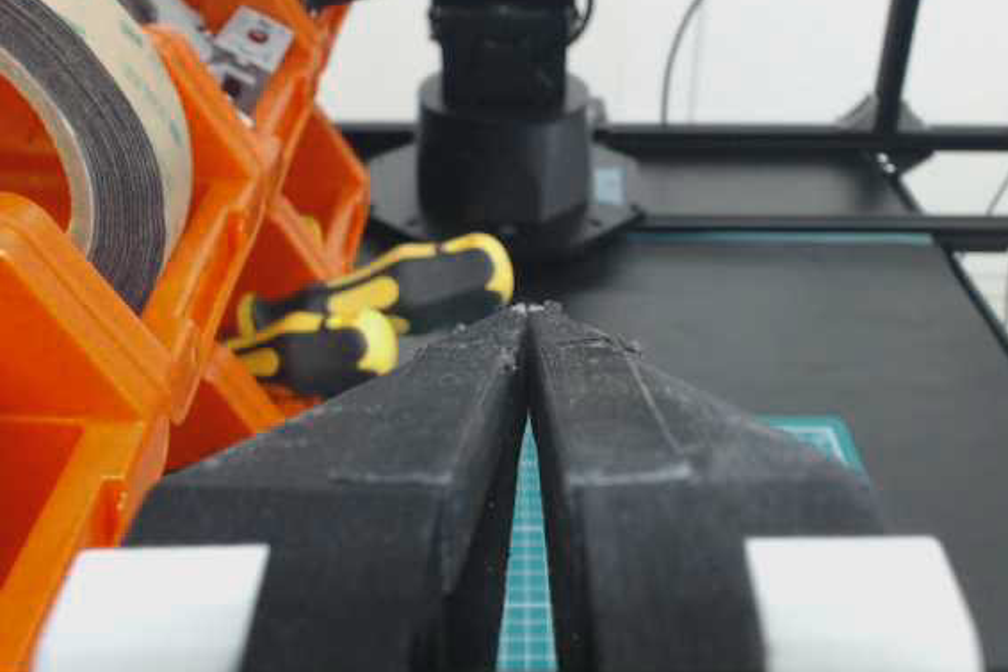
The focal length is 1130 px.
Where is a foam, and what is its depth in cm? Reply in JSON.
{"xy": [100, 113], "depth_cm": 23.5}
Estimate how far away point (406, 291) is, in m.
0.39
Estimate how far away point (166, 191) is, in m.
0.25
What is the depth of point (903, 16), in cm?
90.1
